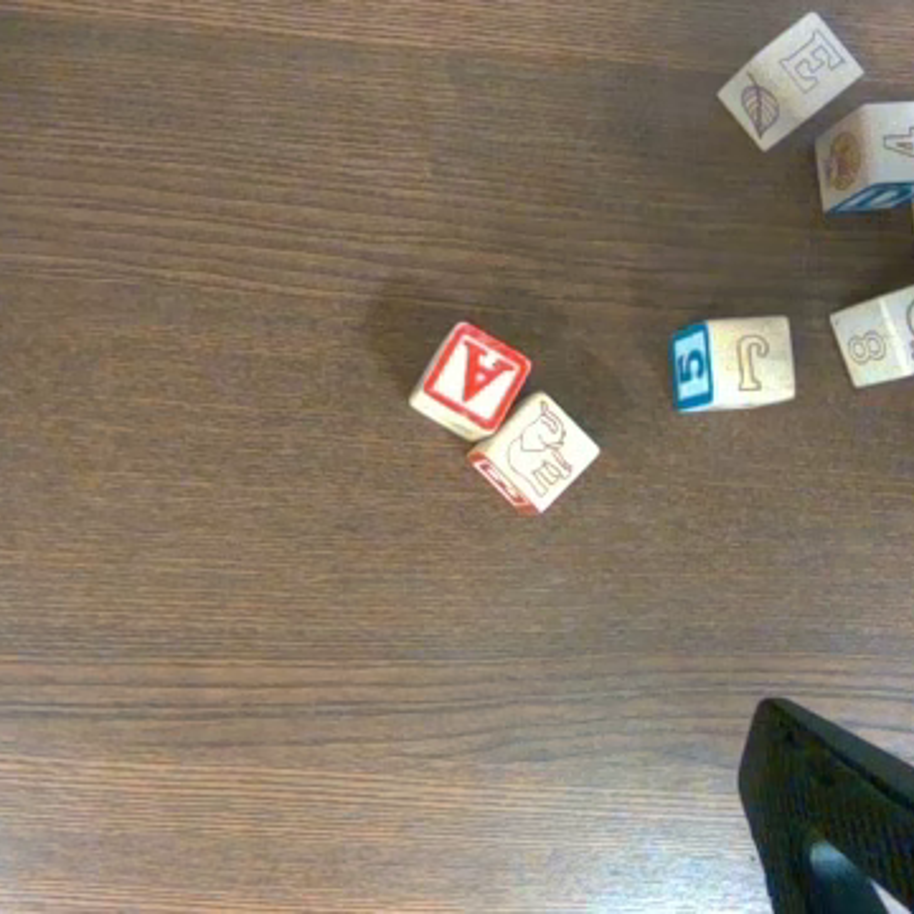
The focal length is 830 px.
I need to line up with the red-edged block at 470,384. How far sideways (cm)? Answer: 4.4cm to the right
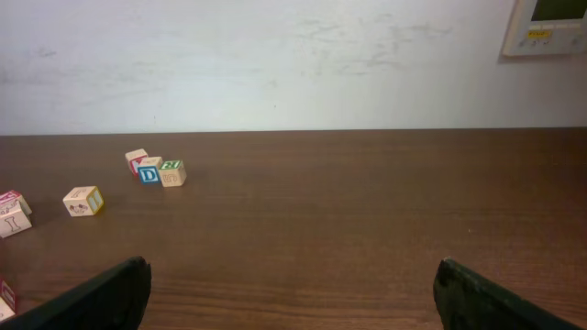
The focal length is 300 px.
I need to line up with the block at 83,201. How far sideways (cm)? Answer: 27.8cm to the left
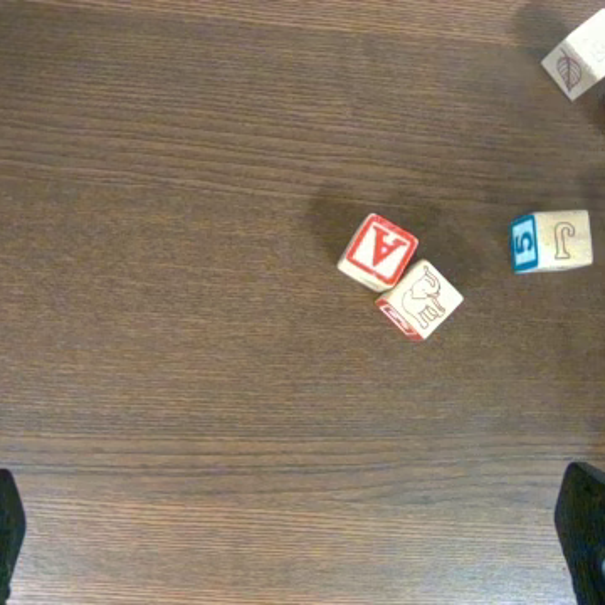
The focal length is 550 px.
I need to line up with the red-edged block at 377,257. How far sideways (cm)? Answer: 4.4cm to the right
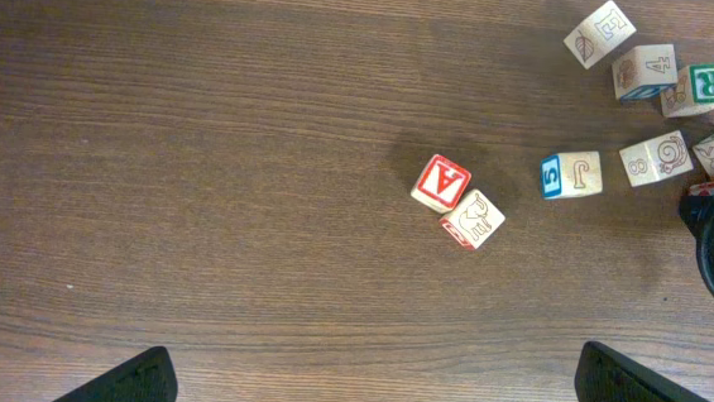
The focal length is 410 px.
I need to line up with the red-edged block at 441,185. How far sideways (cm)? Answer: 4.4cm to the right
